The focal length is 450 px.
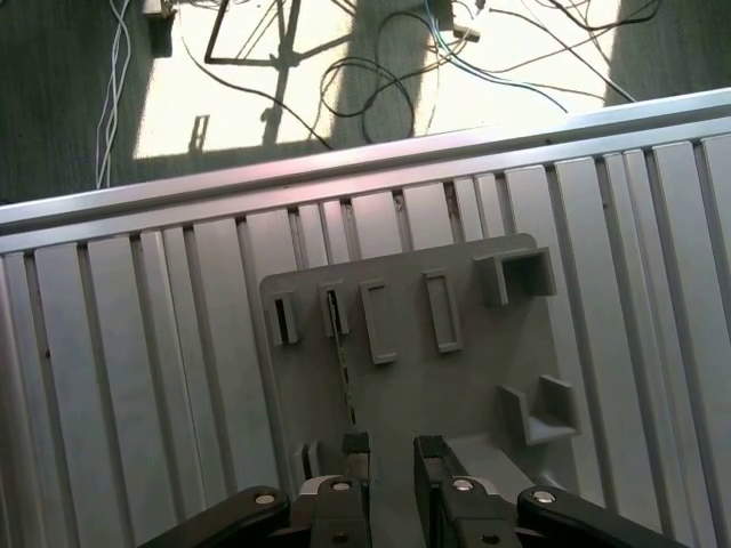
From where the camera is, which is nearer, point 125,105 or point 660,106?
point 660,106

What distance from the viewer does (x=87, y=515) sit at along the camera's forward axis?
1.072 ft

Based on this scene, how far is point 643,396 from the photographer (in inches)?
13.37

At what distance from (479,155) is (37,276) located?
0.347m

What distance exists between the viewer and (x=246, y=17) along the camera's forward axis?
1.183 meters

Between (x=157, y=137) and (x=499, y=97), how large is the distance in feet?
2.984

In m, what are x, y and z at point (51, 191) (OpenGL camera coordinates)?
(-0.813, 0.234, -1.167)

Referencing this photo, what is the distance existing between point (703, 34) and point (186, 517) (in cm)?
162.9

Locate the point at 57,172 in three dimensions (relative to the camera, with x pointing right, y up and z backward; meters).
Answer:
(-0.799, 0.282, -1.168)

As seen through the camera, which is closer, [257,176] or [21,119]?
[257,176]

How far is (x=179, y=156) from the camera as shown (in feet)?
3.849

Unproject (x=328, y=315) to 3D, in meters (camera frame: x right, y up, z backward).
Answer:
(-0.024, -0.024, -0.314)

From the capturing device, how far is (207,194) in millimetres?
339

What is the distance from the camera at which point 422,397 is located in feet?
1.077

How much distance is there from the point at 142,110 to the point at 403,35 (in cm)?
71.5

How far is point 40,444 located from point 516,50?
131.4cm

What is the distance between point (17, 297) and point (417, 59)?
3.674ft

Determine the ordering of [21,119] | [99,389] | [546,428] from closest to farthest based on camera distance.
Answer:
[546,428], [99,389], [21,119]

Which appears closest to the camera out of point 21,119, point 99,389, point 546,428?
point 546,428

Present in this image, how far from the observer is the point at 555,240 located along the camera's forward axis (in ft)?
1.125

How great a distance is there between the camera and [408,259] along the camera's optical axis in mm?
331

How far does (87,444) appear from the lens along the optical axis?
32.9cm

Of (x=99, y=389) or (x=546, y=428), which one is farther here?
(x=99, y=389)
